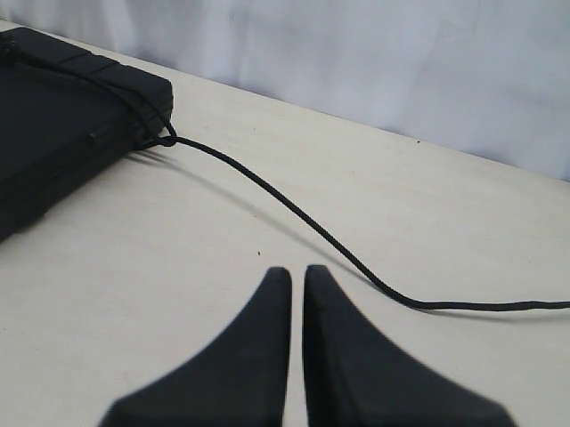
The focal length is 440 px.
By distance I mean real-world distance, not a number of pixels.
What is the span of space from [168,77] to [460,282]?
0.51m

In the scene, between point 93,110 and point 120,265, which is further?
point 93,110

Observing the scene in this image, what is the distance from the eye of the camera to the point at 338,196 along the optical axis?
516mm

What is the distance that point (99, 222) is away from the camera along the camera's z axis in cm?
39.0

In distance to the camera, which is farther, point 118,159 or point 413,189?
point 413,189

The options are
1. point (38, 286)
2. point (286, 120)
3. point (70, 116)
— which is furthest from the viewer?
point (286, 120)

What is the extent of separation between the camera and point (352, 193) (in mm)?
529

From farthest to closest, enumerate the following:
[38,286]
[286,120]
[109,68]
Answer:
[286,120]
[109,68]
[38,286]

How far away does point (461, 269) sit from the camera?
0.46 m

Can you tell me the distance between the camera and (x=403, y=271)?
0.43 metres

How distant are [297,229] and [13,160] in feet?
0.83

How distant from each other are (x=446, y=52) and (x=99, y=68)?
466 mm

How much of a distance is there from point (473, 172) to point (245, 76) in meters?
0.38

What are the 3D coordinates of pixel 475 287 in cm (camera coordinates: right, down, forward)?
(18.8, 9.0, 43.5)

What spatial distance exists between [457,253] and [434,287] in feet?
0.25

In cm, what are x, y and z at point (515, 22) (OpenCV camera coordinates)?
(31.3, -23.5, 60.0)

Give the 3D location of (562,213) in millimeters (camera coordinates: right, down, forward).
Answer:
(386, 25, 614)

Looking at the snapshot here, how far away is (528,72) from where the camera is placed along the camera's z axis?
0.63 meters

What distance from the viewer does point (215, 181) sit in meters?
0.48

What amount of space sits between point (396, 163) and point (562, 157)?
28.1cm

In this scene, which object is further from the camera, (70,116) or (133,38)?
(133,38)

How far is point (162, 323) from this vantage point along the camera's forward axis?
32.1 centimetres

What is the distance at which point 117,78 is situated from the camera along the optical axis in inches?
19.08
